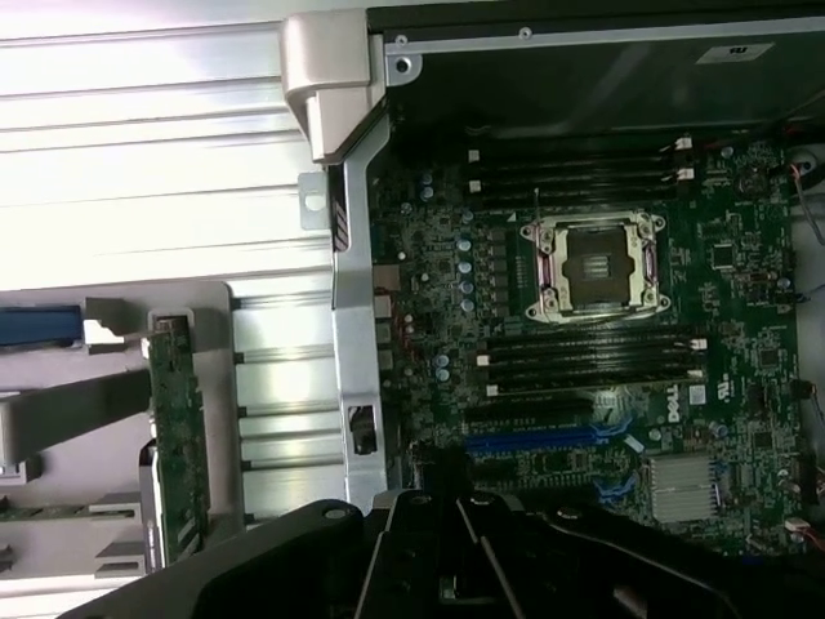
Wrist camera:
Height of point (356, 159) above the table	0.15 m.
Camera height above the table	0.37 m.
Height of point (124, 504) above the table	0.03 m.
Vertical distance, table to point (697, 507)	0.02 m.
